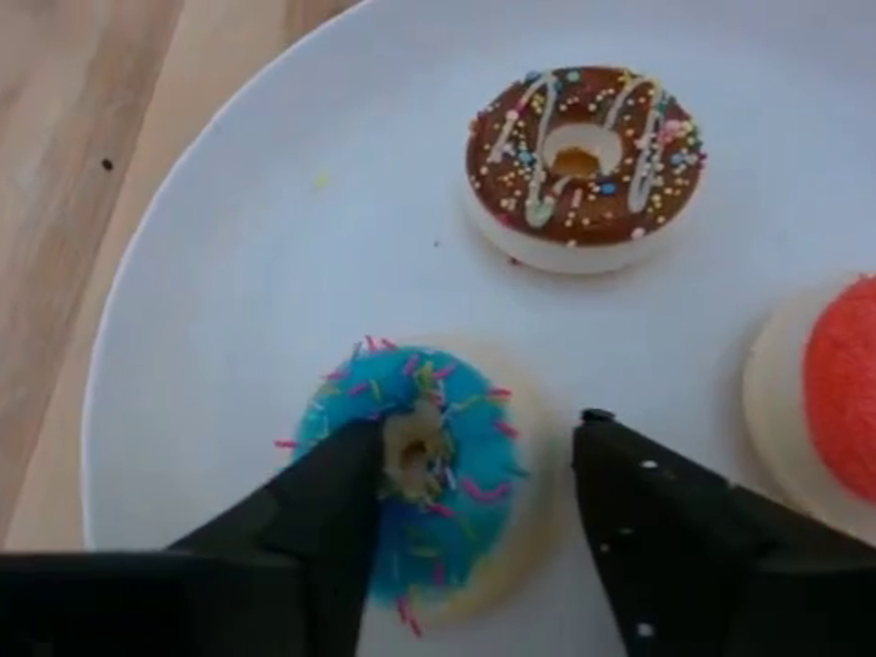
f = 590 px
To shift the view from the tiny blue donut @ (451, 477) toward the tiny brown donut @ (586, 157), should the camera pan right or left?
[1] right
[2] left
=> [1]
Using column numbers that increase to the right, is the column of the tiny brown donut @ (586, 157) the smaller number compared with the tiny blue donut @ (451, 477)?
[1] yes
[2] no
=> [2]
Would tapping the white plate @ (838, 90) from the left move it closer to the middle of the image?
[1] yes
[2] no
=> [2]
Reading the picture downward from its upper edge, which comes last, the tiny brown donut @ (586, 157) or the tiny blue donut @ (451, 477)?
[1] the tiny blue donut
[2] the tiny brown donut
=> [1]
